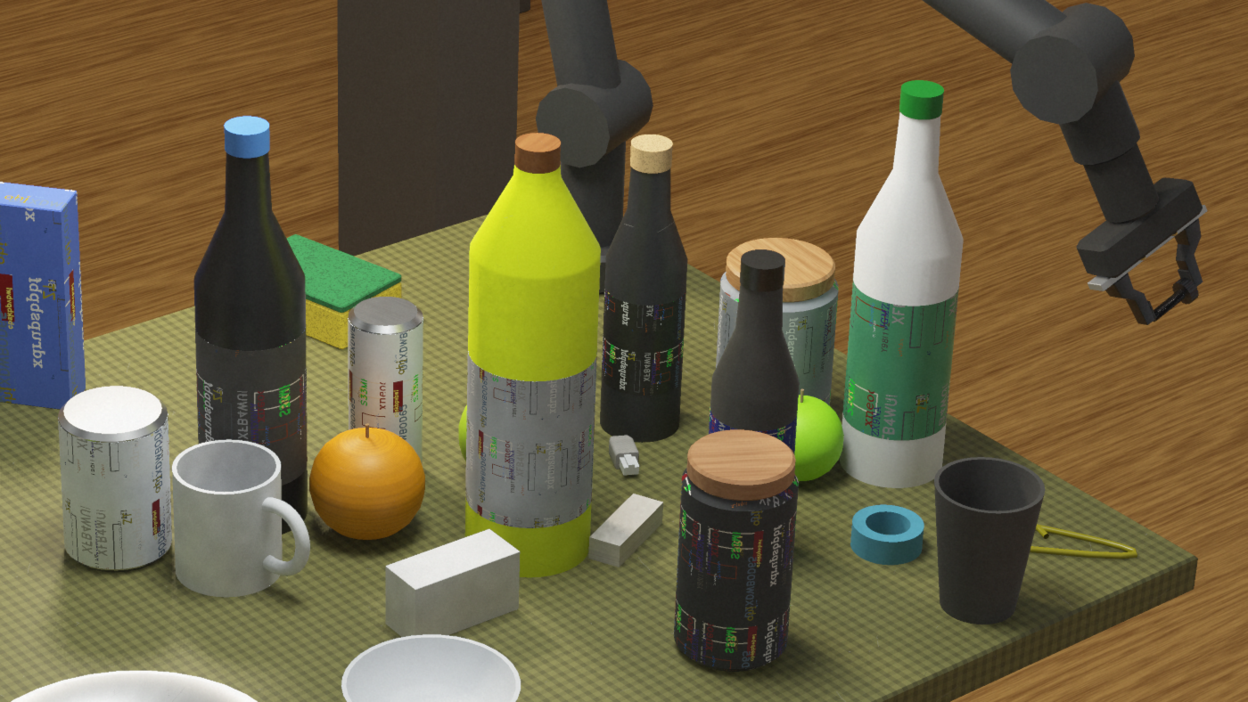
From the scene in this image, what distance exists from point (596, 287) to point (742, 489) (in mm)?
186

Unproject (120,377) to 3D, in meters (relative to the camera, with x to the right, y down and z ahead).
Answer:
(-0.383, 0.020, 2.554)

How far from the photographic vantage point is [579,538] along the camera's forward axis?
7.649 feet

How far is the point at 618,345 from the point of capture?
2.463 meters

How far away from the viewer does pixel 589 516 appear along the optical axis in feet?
7.680

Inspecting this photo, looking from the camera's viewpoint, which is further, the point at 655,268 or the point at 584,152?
the point at 584,152

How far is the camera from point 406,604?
2.234 metres

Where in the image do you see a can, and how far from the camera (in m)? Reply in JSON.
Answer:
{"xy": [386, 368], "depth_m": 2.369}

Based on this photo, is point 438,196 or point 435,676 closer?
point 435,676

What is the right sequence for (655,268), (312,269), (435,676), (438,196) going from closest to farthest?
(435,676) → (655,268) → (312,269) → (438,196)

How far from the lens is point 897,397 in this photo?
241.4 centimetres

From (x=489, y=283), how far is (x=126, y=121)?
2.815 m

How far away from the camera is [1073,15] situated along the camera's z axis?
240.5 centimetres

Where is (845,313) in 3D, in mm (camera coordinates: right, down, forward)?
(297, -51, 4494)

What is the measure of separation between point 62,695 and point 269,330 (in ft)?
0.964

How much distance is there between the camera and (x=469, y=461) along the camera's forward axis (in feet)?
7.590

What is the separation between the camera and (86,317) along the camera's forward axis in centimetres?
440.6

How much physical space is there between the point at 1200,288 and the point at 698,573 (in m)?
2.522
